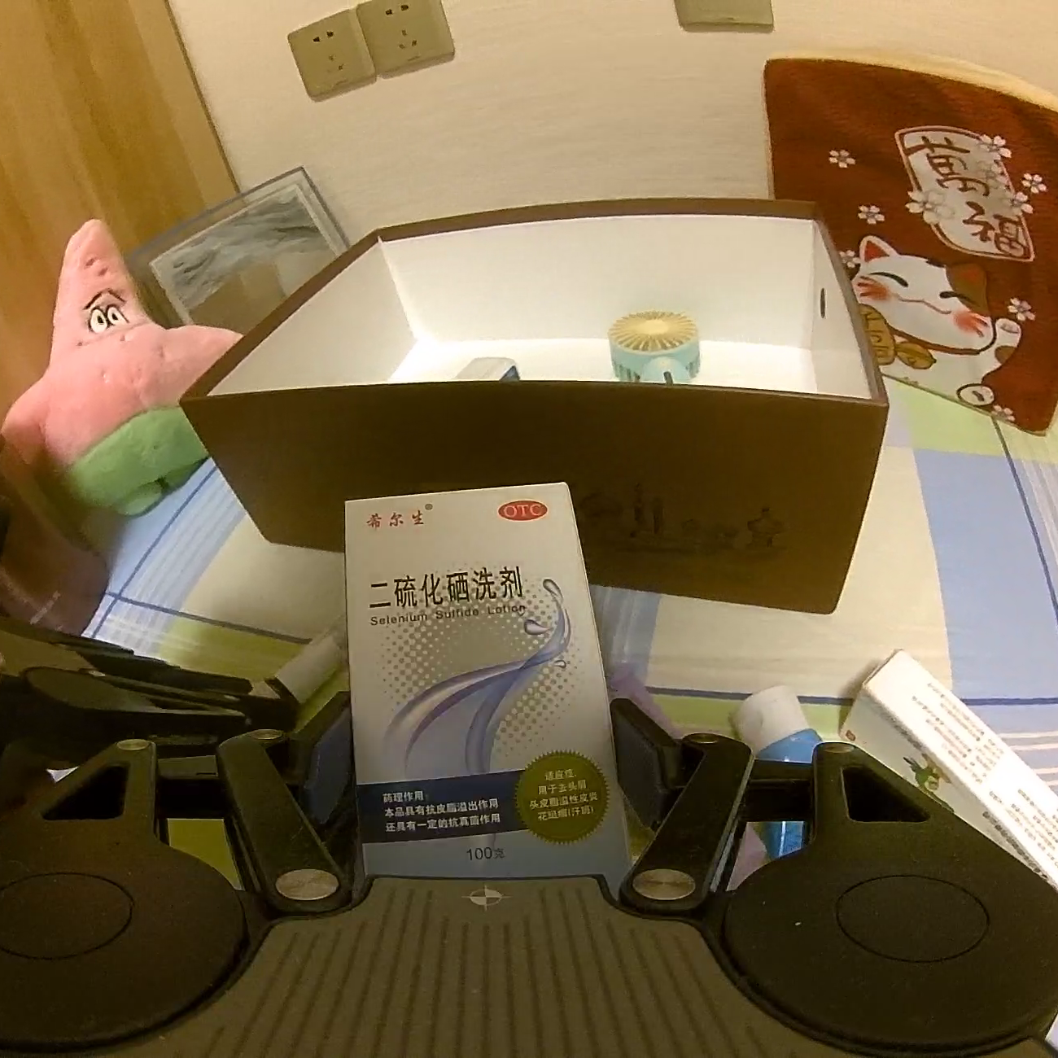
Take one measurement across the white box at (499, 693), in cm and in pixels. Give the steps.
Real size ~ 5.6 cm
Edge pixels: (352, 705), (605, 685)
Apparent size = sqrt((605 - 352)**2 + (705 - 685)**2) = 254 px
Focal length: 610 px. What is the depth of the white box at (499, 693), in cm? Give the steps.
Depth = focal length * real size / apparent size = 610 * 5.6 / 254 = 13.4 cm
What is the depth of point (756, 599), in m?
0.263
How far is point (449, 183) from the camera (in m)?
0.540
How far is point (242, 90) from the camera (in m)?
0.488
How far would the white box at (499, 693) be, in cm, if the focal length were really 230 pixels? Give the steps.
Depth = focal length * real size / apparent size = 230 * 5.6 / 254 = 5.1 cm
